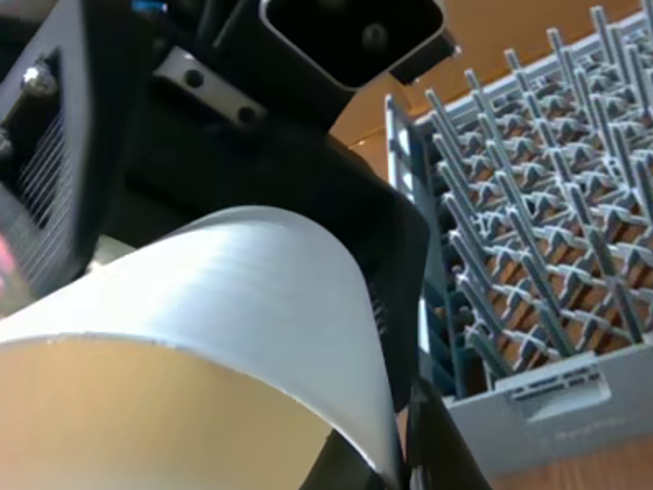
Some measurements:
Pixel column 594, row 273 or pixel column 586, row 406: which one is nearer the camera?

pixel column 586, row 406

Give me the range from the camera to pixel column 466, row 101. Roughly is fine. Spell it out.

seventy-one centimetres

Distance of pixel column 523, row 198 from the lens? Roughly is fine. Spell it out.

fifty-six centimetres

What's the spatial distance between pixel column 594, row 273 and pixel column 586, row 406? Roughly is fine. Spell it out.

seventeen centimetres

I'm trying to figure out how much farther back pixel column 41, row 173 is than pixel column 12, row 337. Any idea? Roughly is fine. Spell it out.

six centimetres

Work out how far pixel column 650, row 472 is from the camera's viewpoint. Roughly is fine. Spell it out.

thirty-four centimetres

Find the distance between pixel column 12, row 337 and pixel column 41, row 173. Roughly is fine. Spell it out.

seven centimetres

